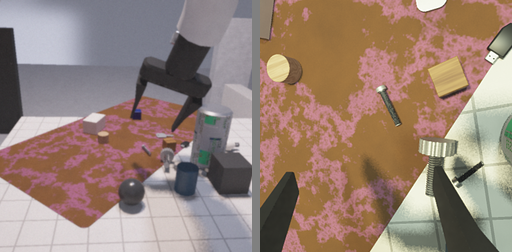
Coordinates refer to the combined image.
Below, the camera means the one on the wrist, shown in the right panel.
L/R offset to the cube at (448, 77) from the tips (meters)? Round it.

Best guess: 0.06 m to the right.

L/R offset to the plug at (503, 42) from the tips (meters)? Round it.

Best guess: 0.10 m to the right.

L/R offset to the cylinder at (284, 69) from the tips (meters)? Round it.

Best guess: 0.08 m to the left.

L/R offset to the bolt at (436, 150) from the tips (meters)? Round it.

Best guess: 0.05 m to the right.

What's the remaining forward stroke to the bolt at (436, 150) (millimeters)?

Approximately 46 mm.

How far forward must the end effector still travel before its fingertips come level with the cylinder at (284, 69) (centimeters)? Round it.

The cylinder at (284, 69) is 12 cm ahead.

